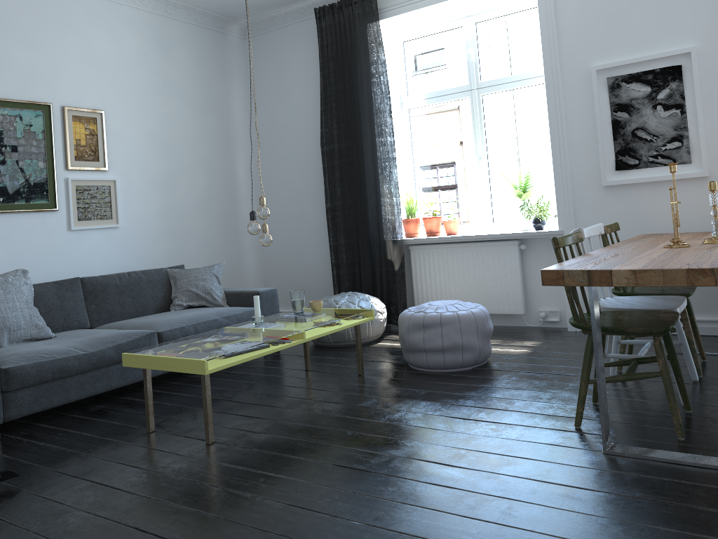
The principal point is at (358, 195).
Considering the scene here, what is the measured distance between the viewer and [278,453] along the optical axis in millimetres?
2637

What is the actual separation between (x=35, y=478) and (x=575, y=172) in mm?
3896

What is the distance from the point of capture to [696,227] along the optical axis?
4.23 metres

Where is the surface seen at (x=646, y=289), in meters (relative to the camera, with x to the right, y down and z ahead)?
(1.64, 0.53, 3.52)

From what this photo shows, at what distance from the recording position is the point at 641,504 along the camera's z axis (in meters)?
1.95

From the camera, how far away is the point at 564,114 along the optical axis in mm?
4710

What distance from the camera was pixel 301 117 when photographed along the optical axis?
20.2 ft

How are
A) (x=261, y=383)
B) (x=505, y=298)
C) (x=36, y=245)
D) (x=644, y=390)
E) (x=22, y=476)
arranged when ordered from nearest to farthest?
(x=22, y=476), (x=644, y=390), (x=261, y=383), (x=36, y=245), (x=505, y=298)

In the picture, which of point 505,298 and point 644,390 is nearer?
point 644,390

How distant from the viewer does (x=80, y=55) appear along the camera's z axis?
495 centimetres

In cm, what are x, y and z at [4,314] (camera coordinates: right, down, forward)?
(-208, 70, 362)

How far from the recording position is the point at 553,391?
10.5ft

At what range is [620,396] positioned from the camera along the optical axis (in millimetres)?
3046

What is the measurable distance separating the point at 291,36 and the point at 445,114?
1.76 metres

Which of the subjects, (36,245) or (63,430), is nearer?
(63,430)

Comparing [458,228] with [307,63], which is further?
[307,63]

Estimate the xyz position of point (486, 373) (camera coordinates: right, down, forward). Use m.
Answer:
(0.76, 1.05, 3.68)

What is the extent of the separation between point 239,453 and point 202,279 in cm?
240

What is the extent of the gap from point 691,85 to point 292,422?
11.2 ft

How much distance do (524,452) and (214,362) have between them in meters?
1.42

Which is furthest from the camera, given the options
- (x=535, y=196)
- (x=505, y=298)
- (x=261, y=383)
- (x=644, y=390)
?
(x=535, y=196)

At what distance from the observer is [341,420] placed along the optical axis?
9.91 feet

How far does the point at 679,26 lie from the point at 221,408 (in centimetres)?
389
